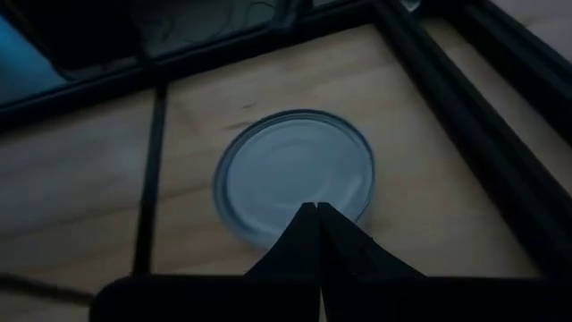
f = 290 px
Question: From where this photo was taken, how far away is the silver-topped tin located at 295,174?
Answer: 14.4 centimeters

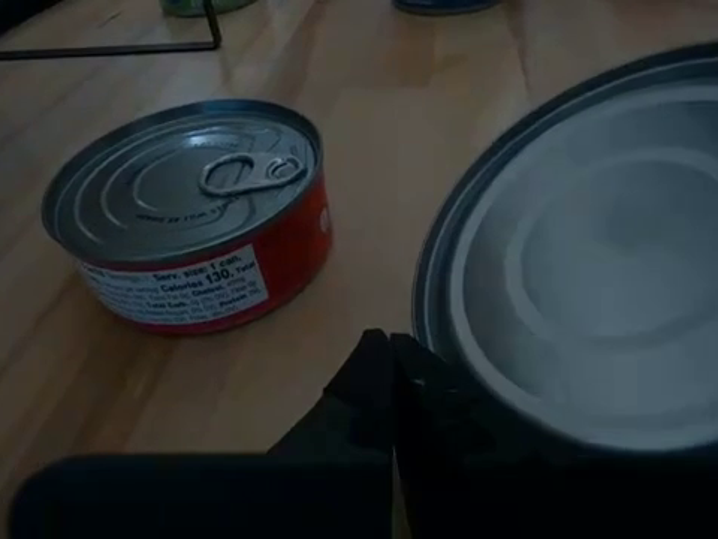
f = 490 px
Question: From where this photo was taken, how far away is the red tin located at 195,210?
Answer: 13.8 centimeters

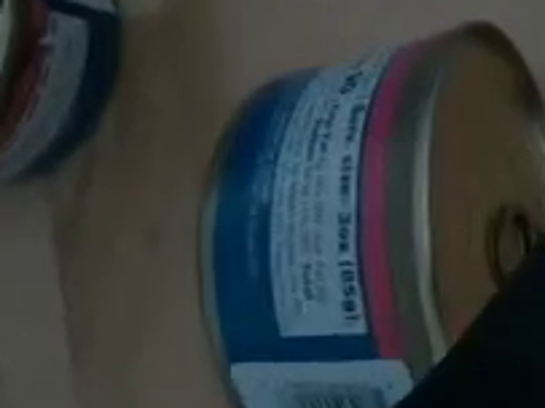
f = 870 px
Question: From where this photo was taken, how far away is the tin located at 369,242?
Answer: 14.9 centimeters

